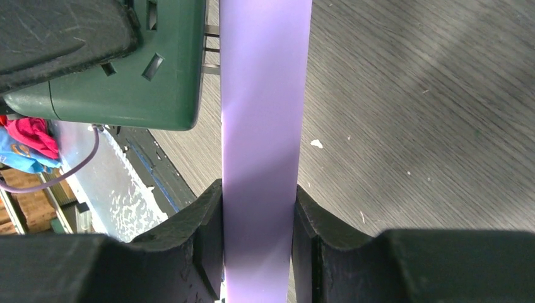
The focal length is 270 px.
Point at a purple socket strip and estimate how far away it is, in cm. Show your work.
Pixel: (265, 94)
Opposite edges: (222, 151), (299, 151)
Apparent span = 299 - 222 = 77 px
Real span ≈ 3.0 cm
Depth = focal length · real span / apparent span = 270 · 3.0 / 77 = 10.5 cm
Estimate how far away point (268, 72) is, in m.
0.096
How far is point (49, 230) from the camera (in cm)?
342.1
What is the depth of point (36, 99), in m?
0.080
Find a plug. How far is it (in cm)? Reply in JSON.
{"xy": [132, 76], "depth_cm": 8.2}
